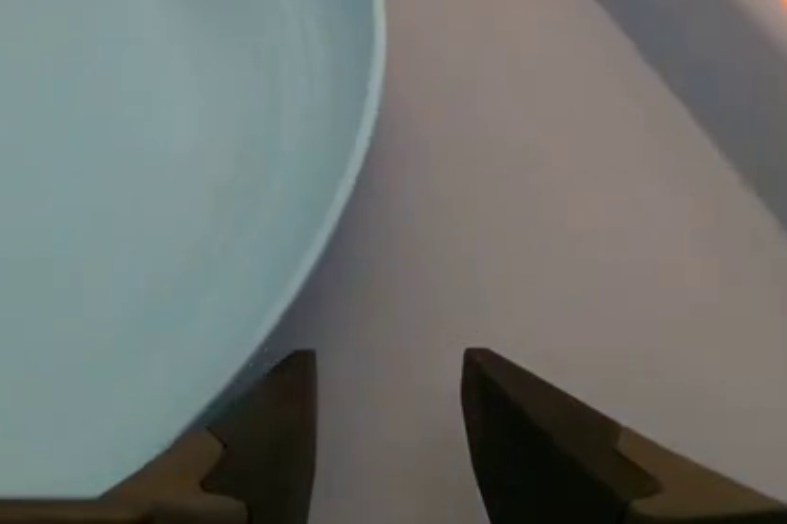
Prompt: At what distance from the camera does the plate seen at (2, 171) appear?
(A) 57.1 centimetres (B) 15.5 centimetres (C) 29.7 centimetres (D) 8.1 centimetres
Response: B

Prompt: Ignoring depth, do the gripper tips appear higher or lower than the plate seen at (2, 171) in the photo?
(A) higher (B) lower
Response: B

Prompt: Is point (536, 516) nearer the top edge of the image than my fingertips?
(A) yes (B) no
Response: B

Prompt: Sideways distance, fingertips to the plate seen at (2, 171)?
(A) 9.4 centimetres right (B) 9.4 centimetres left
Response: B

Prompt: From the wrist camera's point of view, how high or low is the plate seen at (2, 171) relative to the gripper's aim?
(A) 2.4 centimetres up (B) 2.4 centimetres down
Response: A

